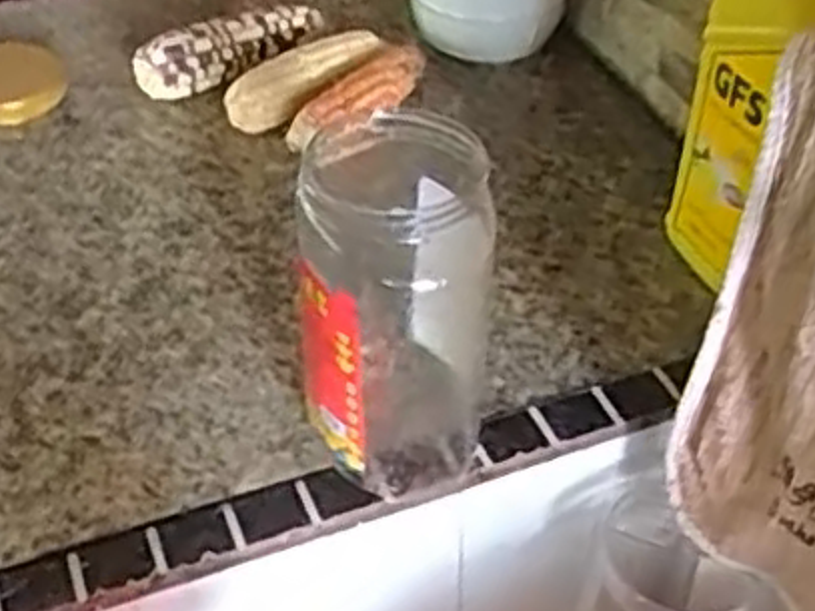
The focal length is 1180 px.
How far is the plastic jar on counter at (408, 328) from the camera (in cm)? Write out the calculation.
Endpoints: (393, 111), (403, 495)
Physical span ≈ 19.0 cm
Apparent span = √((403 − 393)² + (495 − 111)²) = 384 px
Distance from the camera = focal length × physical span ÷ apparent span = 1180 × 19.0 ÷ 384 = 58.4 cm
